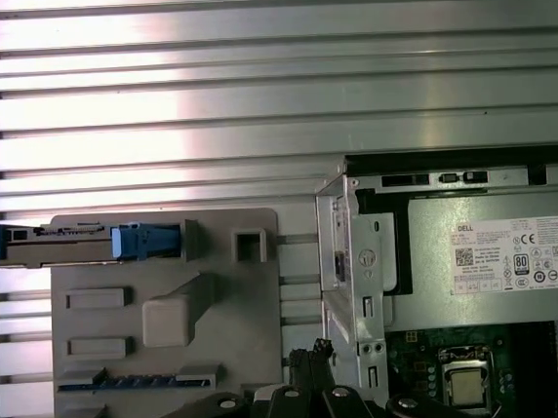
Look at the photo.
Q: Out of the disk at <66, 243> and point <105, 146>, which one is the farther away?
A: Point <105, 146>
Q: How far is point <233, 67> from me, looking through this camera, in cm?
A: 38.6 cm
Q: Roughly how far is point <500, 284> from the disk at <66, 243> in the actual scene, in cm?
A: 25.4 cm
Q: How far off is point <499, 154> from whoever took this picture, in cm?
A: 21.4 cm
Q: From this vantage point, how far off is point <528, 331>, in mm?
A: 357 mm
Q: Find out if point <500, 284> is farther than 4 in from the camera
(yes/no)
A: Yes
